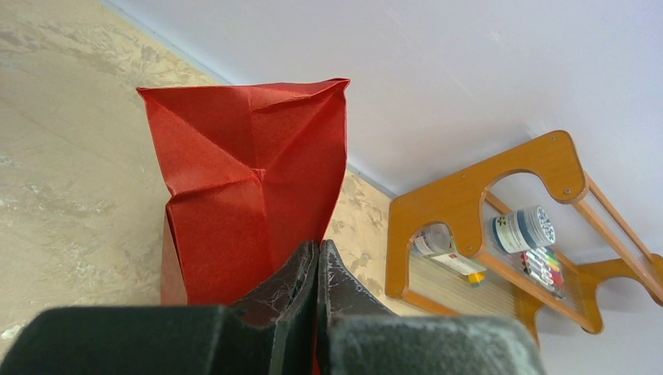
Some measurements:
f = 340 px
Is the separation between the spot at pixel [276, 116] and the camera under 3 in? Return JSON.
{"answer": false}
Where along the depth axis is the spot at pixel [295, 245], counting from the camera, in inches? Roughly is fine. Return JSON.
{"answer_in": 6}
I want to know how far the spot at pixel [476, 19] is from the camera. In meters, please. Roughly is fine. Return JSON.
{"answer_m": 0.38}
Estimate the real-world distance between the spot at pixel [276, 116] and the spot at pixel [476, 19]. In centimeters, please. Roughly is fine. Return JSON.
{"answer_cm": 34}
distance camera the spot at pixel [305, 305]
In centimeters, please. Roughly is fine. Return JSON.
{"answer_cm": 8}
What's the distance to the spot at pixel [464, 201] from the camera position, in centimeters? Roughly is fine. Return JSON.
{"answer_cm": 52}
